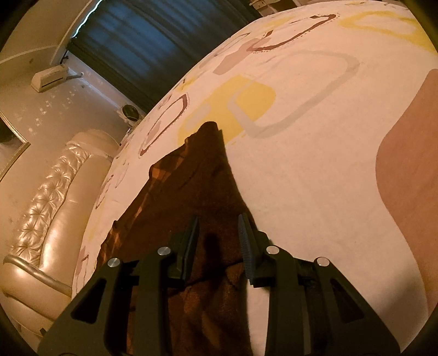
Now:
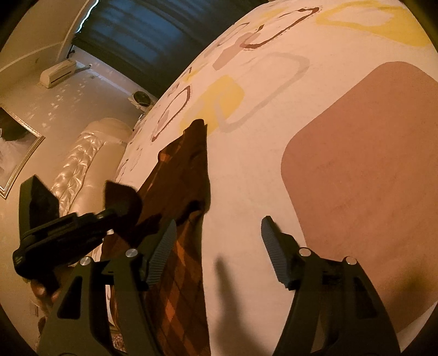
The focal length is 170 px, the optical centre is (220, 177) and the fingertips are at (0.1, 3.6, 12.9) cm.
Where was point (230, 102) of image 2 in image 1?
[255, 102]
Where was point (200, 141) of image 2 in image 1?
[220, 151]
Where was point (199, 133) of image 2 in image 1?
[216, 140]
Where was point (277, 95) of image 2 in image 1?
[332, 91]
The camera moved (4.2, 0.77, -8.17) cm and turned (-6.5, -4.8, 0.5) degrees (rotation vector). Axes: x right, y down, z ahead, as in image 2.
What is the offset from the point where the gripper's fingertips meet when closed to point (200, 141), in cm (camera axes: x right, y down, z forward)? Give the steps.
Match in image 1: (220, 151)
Lens distortion: small
With the camera's turn undone = (220, 151) rotated by (6.5, 4.8, -0.5) degrees = (234, 131)
Disparity in x = 234 - 200 = 34 px
Pixels from centre = 234 - 220 = 14 px
Depth = (focal length · move right - pixels from centre · move ahead) / disparity = (170 · 4.2 - 14 · (-8.17)) / 34 = (714 - (-114.38)) / 34 = 828.38 / 34 = 24.4 cm
Right of the camera ≈ -3.0 cm
Down from the camera ≈ -5.3 cm
From the fingertips = (right, down, depth) - fingertips = (-3.0, -5.3, 24.4) - (0.1, 3.6, 12.9) = (-3.1, -8.9, 11.5) cm
Between the fingers? no
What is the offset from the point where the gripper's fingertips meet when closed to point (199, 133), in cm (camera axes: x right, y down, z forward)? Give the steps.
Match in image 1: (216, 140)
Lens distortion: small
With the camera's turn undone = (216, 140) rotated by (6.5, 4.8, -0.5) degrees = (230, 119)
Disparity in x = 230 - 199 = 31 px
Pixels from centre = 230 - 220 = 10 px
Depth = (focal length · move right - pixels from centre · move ahead) / disparity = (170 · 4.2 - 10 · (-8.17)) / 31 = (714 - (-81.7)) / 31 = 795.7 / 31 = 25.7 cm
Right of the camera ≈ -3.3 cm
Down from the camera ≈ -6.9 cm
From the fingertips = (right, down, depth) - fingertips = (-3.3, -6.9, 25.7) - (0.1, 3.6, 12.9) = (-3.4, -10.5, 12.8) cm
Between the fingers? no
